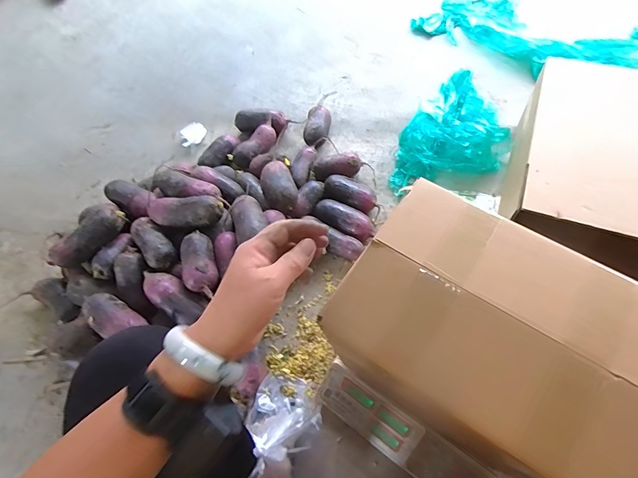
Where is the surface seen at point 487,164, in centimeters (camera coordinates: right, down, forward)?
(41.8, -18.6, 88.6)

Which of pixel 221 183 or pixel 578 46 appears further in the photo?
pixel 578 46

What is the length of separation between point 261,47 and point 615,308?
1152 millimetres

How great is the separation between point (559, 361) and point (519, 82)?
95.2cm

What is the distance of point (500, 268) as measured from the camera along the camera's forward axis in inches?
13.94

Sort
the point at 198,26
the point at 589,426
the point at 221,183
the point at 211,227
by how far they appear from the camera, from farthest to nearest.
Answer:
the point at 198,26, the point at 221,183, the point at 211,227, the point at 589,426

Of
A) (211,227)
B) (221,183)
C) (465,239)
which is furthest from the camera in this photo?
(221,183)

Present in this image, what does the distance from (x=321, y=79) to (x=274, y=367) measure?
2.672 feet

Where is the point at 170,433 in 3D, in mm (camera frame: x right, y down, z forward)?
(-116, 153, 306)

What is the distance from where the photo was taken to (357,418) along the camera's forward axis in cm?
66.2

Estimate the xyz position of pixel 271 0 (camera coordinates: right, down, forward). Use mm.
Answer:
(-152, -796, 1229)

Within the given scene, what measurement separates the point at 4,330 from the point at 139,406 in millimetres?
845

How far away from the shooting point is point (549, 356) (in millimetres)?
315

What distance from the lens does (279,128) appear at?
0.998 m

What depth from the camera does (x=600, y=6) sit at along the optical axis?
1107 mm

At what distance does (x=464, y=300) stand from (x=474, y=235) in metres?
0.076

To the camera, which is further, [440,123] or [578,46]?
[578,46]

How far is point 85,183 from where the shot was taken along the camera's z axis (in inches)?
43.27

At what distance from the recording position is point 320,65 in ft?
3.637

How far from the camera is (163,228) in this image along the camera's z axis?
2.528 ft

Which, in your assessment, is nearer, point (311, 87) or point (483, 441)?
point (483, 441)

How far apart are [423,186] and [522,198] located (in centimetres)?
32.2

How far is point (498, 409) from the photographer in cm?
31.9
